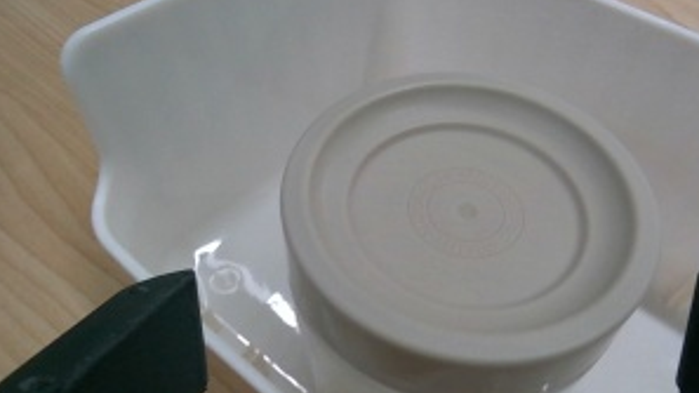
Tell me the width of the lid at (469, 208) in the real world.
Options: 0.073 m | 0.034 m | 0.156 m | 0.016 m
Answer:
0.073 m
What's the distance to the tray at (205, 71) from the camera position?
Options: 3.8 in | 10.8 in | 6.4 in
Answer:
6.4 in
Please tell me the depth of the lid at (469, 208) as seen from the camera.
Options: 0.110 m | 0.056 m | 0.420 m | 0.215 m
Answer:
0.110 m
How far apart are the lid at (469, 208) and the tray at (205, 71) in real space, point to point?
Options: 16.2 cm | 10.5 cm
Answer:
10.5 cm
